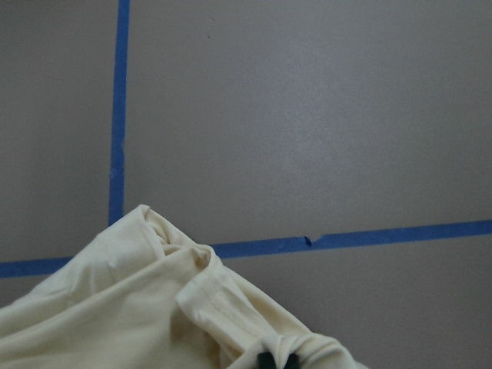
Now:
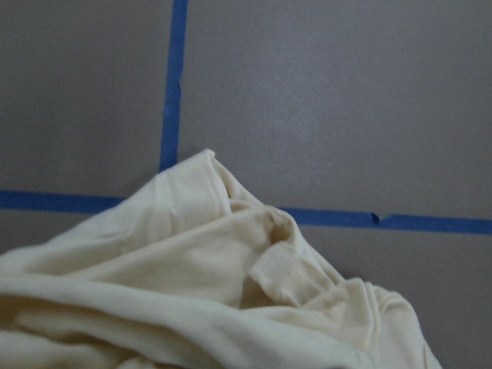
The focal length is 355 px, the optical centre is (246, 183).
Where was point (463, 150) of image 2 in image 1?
[392, 163]
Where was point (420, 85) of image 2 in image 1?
[345, 110]
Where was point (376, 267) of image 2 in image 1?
[312, 287]
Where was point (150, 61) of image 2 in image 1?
[96, 132]
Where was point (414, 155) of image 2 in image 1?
[343, 176]
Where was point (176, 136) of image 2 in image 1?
[122, 194]
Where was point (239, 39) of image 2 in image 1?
[173, 99]
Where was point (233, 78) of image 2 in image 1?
[170, 135]
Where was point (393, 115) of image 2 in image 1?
[320, 142]
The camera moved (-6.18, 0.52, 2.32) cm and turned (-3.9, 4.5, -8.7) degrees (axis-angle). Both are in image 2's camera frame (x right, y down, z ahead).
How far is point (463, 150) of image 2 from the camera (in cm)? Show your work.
In image 1: (392, 163)
Lens distortion: small
With the camera's turn undone = (392, 163) rotated by (3.9, -4.5, 8.7) degrees = (364, 159)
Parallax in x = 364 - 463 = -99 px
Pixels from centre = 364 - 246 = 118 px
Depth = (focal length × move right - pixels from centre × move ahead) / parallax = (355 × (-6.18) - 118 × 2.32) / (-99) = (-2193.9 - 273.76) / (-99) = -2467.66 / (-99) = 24.9 cm
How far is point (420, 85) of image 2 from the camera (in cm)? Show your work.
In image 1: (345, 110)
Lens distortion: small
With the camera's turn undone = (345, 110) rotated by (3.9, -4.5, 8.7) degrees = (328, 100)
Parallax in x = 328 - 420 = -92 px
Pixels from centre = 328 - 246 = 82 px
Depth = (focal length × move right - pixels from centre × move ahead) / parallax = (355 × (-6.18) - 82 × 2.32) / (-92) = (-2193.9 - 190.24) / (-92) = -2384.14 / (-92) = 25.9 cm
